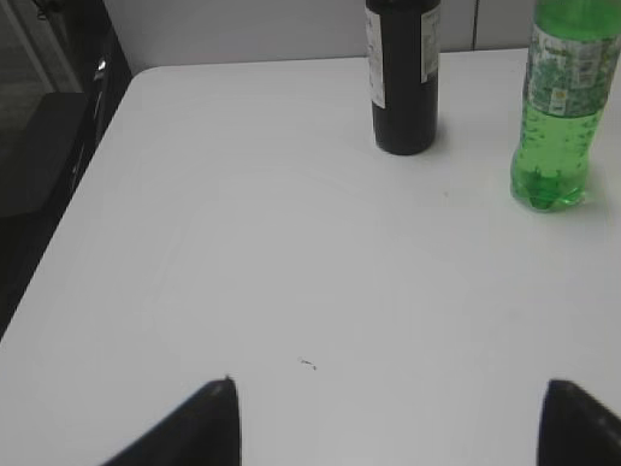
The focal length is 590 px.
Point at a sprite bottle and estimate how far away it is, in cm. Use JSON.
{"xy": [578, 36], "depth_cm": 38.0}
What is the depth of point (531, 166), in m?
0.460
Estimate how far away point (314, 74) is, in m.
0.651
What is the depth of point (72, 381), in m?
0.397
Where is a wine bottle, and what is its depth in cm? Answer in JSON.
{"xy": [403, 22], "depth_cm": 45.2}
